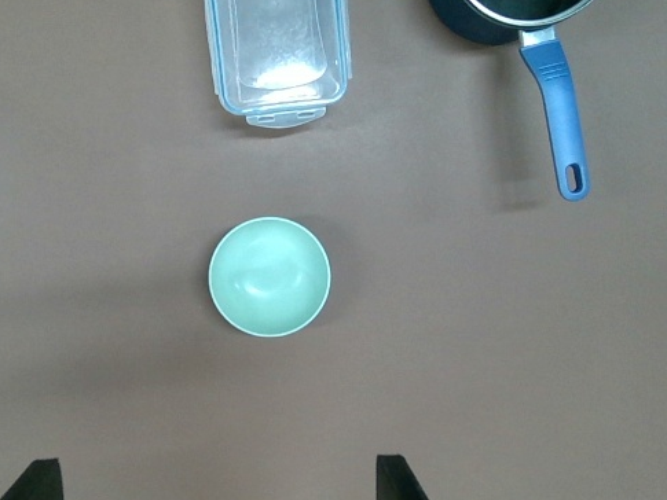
1. Is the blue handle less or more of a hazard to an arm working on the right side of the view than to one on the left?
a: more
b: less
a
2. Would lifting the blue handle straight up in the picture leave it on the right side of the image?
a: no
b: yes
b
